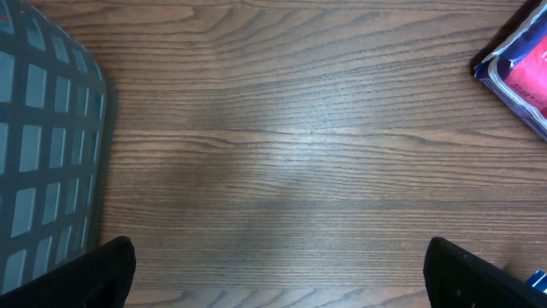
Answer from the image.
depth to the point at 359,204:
284 mm.
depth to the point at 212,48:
278 mm.
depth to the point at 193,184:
281 mm.
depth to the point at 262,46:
279 mm.
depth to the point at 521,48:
238 mm.
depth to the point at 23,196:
156 mm.
